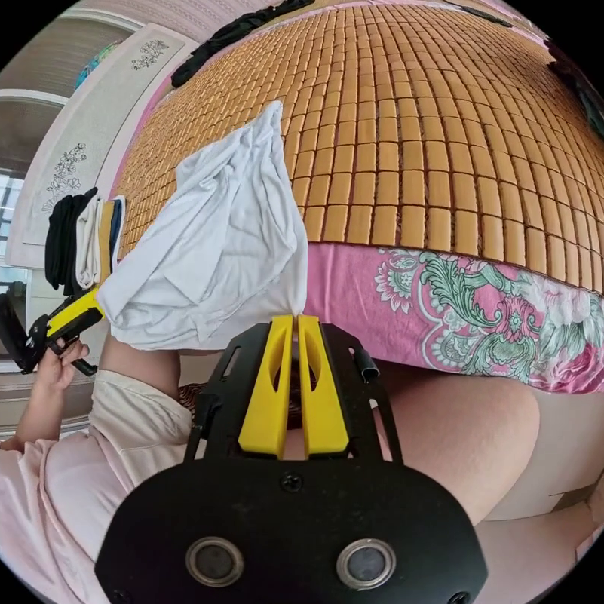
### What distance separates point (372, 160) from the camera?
17.4 cm

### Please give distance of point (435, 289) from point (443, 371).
8.7 cm

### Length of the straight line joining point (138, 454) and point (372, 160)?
41.2 cm

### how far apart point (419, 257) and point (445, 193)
6.3 cm

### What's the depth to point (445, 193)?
14.3 cm

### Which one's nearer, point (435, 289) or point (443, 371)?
point (435, 289)

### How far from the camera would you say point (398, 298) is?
16.4 cm

